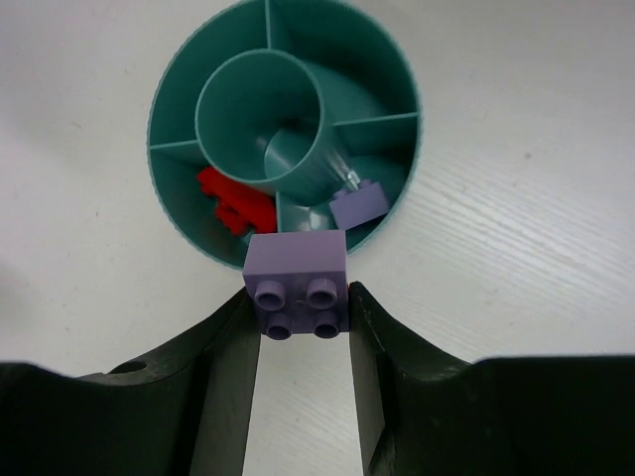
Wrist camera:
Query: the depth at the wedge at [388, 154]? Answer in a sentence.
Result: The distance from the camera to the wedge at [388, 154] is 25.7 cm.
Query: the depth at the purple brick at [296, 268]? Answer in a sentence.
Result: The distance from the camera to the purple brick at [296, 268] is 12.2 cm.
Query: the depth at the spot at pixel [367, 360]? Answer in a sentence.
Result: The distance from the camera to the spot at pixel [367, 360] is 8.8 cm.
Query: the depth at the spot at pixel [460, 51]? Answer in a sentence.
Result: The distance from the camera to the spot at pixel [460, 51] is 27.4 cm.
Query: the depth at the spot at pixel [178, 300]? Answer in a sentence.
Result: The distance from the camera to the spot at pixel [178, 300] is 31.5 cm.
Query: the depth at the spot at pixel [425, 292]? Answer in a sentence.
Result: The distance from the camera to the spot at pixel [425, 292] is 27.5 cm.
